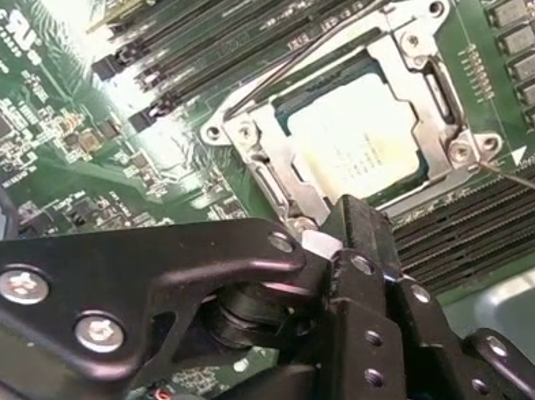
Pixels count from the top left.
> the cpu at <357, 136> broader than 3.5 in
No.
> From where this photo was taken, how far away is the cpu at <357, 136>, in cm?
About 20.8 cm.
